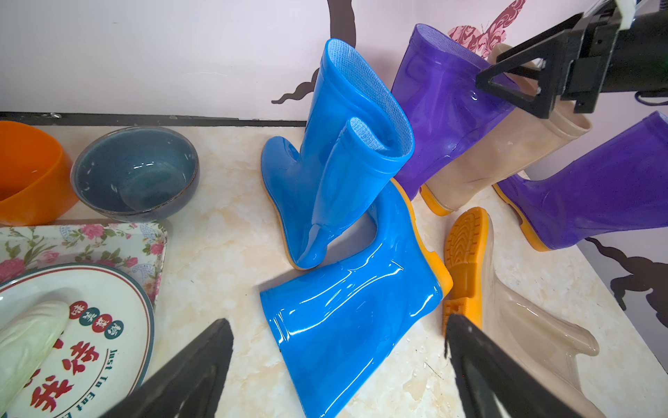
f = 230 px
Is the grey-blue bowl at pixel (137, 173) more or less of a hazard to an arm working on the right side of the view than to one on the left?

Less.

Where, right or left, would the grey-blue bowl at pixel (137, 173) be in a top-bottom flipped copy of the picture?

Left.

